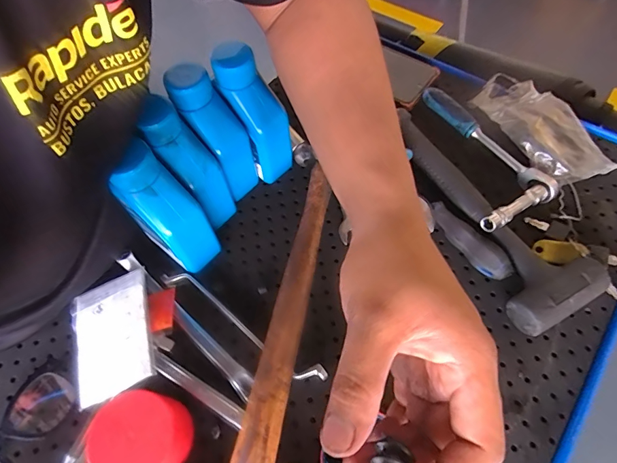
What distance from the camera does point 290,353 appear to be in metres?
0.327

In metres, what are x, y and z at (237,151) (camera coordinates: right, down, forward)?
(-0.070, -0.078, 0.385)

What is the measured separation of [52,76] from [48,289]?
19.5 centimetres

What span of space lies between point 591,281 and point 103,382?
1.422 ft

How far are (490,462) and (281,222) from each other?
29.9cm

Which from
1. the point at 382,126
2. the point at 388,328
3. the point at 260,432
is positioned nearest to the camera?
the point at 388,328

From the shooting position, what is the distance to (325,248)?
0.413 metres

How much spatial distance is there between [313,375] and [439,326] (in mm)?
187

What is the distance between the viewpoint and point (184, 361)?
0.352 metres

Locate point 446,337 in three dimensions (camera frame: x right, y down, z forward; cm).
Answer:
(6.3, 4.8, 18.1)

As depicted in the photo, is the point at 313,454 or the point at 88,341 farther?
the point at 88,341

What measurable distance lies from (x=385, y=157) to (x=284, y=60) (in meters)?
0.145

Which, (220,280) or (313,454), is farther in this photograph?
(220,280)

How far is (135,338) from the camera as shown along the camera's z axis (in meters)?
0.352

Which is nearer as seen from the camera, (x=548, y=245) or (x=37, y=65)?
(x=37, y=65)

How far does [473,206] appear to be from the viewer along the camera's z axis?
0.400 meters

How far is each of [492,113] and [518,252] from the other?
0.183 metres

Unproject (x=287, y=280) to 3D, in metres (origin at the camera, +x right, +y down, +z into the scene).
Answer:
(-0.020, 0.045, 0.362)

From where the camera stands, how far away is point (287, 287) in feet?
1.175

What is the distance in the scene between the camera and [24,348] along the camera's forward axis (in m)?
0.373

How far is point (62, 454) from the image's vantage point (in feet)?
1.082

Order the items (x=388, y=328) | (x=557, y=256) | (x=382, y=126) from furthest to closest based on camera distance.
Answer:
(x=557, y=256) → (x=382, y=126) → (x=388, y=328)

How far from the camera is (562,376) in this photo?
34.2 cm
